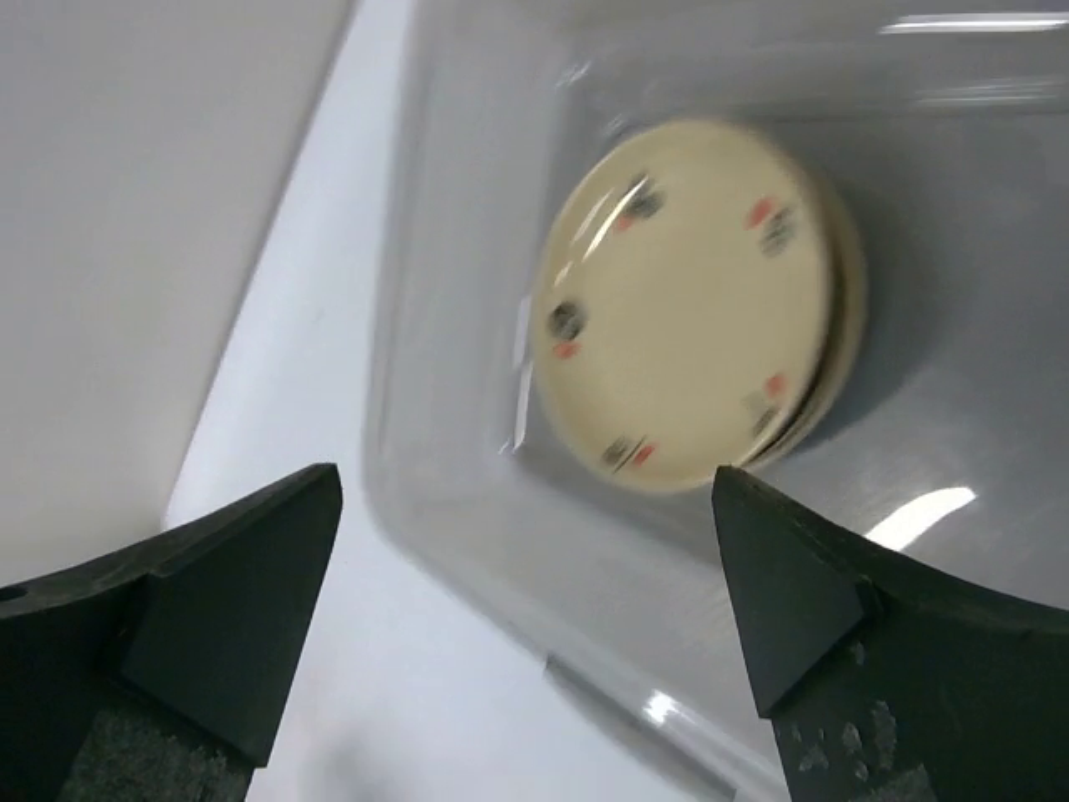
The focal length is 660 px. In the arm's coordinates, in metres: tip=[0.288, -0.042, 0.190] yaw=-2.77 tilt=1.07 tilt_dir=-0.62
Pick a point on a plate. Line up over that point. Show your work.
Plate: at (680, 304)
Going straight down, the gripper lands at: (799, 434)
Error right in the image ≈ -0.051 m
Error up in the image ≈ 0.052 m
Image right, in the arm's axes = (cos(yaw), sin(yaw)) = (cos(-2.77), sin(-2.77)) = (-0.932, -0.363)
Image up, in the arm's axes = (-sin(yaw), cos(yaw)) = (0.363, -0.932)
Move = error right × image right + error up × image up = -0.051 × (-0.932, -0.363) + 0.052 × (0.363, -0.932) = (0.066, -0.030) m
Goal = tip + move = (0.288, -0.042) + (0.066, -0.030) = (0.354, -0.072) m
Distance to move = √(0.066² + (-0.030)²) = 0.072 m
Lined up already (within 0.02 m)? 0.072 ≥ 0.02, so no
